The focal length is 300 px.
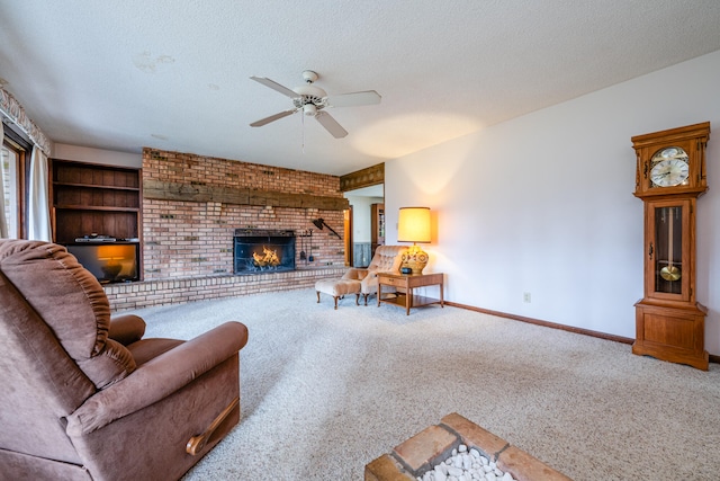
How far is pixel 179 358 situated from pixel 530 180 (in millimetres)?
3643

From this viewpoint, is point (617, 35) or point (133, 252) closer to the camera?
point (617, 35)

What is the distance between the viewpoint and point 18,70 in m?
2.40

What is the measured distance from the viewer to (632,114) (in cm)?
267

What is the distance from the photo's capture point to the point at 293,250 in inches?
230

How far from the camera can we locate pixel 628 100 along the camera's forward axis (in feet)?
8.83

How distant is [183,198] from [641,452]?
558 cm

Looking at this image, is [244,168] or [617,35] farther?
[244,168]

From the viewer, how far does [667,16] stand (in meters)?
1.92

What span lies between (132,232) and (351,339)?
4206 mm

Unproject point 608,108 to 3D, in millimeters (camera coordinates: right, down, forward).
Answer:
(2342, -1243, 2801)

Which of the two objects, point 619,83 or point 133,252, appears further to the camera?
point 133,252

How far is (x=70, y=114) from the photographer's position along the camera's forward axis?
3.30 meters

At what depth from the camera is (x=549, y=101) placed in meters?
3.09

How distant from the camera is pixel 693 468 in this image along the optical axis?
1262 mm

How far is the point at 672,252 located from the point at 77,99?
5.51 meters

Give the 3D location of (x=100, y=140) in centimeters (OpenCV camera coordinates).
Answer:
(-366, -141, 419)

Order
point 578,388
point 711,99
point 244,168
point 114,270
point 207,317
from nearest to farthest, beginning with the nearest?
point 578,388
point 711,99
point 207,317
point 114,270
point 244,168

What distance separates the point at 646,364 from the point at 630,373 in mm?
274

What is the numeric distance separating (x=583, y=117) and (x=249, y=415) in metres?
3.82

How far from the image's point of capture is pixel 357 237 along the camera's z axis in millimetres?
8289

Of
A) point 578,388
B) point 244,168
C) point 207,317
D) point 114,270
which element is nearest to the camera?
point 578,388

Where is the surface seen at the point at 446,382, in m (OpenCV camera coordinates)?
(0.58, 0.95, 1.98)
